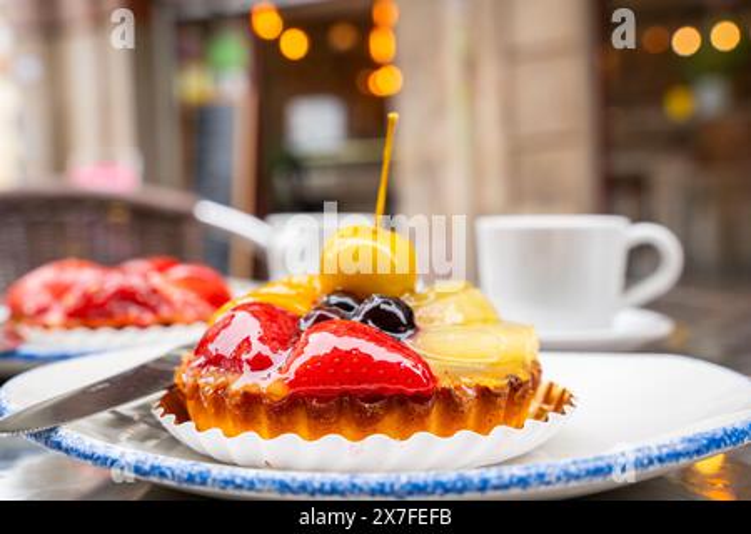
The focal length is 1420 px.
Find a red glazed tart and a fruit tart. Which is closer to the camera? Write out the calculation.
Red glazed tart: at (115, 294), depth ≈ 57.0 cm
Fruit tart: at (361, 356), depth ≈ 37.0 cm
Depths: 37.0 < 57.0
Closer to the camera: fruit tart
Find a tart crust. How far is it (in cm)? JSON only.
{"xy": [349, 411], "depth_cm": 37.3}
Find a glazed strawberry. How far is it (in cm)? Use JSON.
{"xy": [354, 364], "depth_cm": 37.0}
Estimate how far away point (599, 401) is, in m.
0.426
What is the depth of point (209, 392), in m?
0.389
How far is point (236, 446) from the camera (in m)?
0.361
